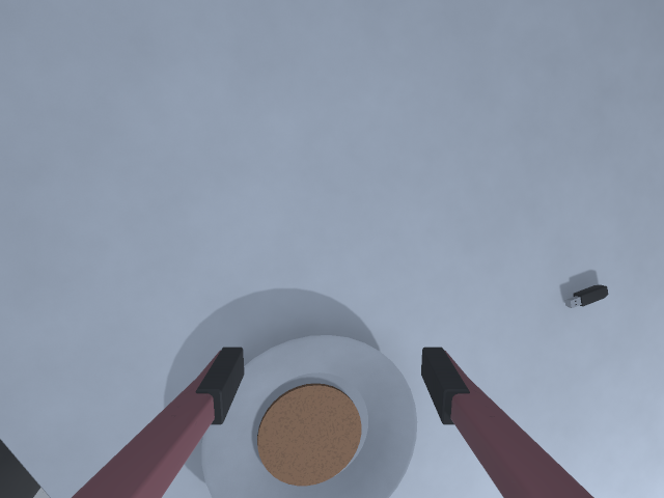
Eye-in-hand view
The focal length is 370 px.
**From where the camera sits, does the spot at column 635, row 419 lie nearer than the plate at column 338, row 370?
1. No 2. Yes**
1

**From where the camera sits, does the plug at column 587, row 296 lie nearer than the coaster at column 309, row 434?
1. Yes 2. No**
2

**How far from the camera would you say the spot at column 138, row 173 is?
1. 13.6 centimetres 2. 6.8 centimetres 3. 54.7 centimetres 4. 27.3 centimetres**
4

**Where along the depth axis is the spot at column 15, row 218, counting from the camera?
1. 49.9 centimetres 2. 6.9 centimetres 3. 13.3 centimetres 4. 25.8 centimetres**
4

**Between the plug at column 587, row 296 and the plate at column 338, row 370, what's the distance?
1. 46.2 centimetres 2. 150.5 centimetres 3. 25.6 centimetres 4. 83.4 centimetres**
3

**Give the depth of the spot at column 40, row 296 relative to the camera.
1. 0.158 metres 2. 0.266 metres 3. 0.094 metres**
2

